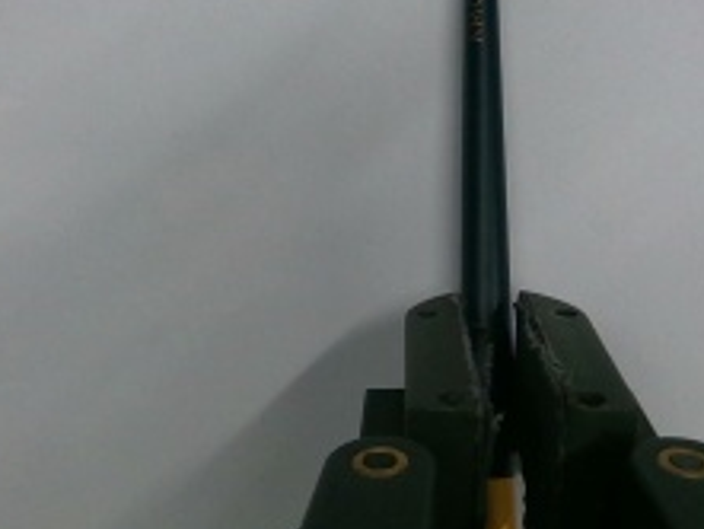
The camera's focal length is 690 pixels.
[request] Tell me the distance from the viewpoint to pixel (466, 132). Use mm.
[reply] ~116mm
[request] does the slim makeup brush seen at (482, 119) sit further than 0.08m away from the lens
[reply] yes
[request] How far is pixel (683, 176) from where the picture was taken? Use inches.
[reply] ~4.5in
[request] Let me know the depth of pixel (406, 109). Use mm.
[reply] ~123mm
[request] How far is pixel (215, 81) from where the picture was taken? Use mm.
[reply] ~127mm
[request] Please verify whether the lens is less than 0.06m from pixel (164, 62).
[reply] no
